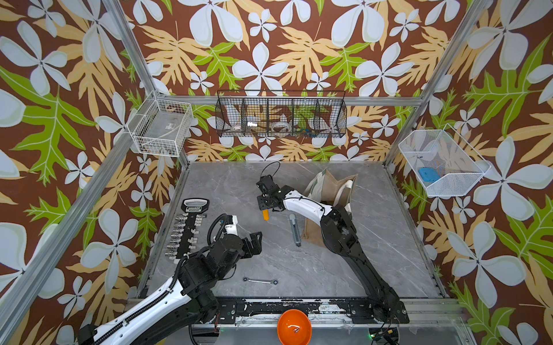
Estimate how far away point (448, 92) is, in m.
0.827
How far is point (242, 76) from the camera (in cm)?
87.9
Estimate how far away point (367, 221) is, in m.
0.998
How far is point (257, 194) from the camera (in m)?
1.094
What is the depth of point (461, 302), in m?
0.765
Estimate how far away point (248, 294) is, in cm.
79.9
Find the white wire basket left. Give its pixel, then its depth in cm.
(159, 127), 86.1 cm
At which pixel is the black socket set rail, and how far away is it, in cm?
(183, 235), 93.0 cm
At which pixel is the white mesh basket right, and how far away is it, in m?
(445, 165), 0.831 m
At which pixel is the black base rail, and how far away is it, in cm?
(247, 310), 76.1 cm
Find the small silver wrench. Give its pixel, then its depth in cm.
(274, 281), 82.1 cm
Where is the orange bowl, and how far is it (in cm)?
(294, 327), 72.0 cm
